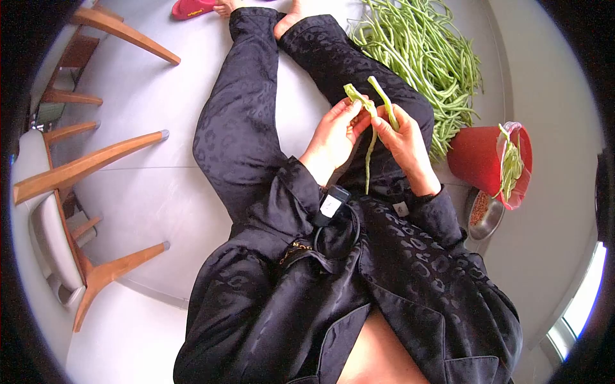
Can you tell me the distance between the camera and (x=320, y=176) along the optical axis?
29.7 centimetres

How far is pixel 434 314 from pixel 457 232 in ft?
0.622

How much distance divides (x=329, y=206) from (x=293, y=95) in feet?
1.073

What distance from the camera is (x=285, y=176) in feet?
0.945

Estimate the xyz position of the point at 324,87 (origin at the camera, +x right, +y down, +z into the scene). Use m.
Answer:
(0.033, -0.276, 0.431)

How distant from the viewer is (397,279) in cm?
19.6

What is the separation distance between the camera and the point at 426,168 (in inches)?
10.07

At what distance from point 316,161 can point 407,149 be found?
0.137m

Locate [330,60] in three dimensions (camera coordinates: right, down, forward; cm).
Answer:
(4.4, -31.4, 36.5)

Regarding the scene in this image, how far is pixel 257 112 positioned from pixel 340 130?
0.212 m

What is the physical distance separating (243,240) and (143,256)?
1.713 ft

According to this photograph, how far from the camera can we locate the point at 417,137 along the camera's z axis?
10.04 inches

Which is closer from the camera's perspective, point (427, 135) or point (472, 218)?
point (427, 135)

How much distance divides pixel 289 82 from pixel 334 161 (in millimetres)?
298

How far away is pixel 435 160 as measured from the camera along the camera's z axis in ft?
1.700

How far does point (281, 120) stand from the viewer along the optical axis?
1.557ft

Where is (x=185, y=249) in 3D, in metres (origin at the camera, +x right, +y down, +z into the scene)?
(-0.457, 0.187, 0.592)

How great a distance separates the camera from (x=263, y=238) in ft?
0.882

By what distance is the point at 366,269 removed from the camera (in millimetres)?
228
